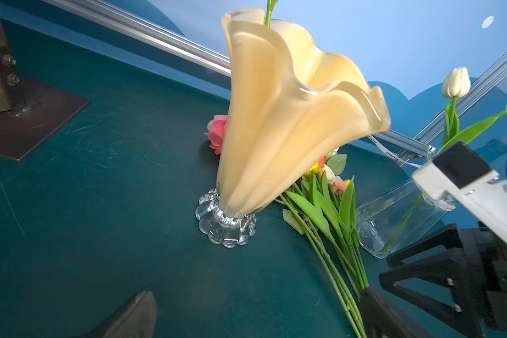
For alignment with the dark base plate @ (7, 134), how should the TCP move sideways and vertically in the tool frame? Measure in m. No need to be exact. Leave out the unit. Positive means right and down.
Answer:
(-0.28, -0.01)
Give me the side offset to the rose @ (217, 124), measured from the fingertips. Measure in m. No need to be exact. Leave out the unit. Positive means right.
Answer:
-0.07
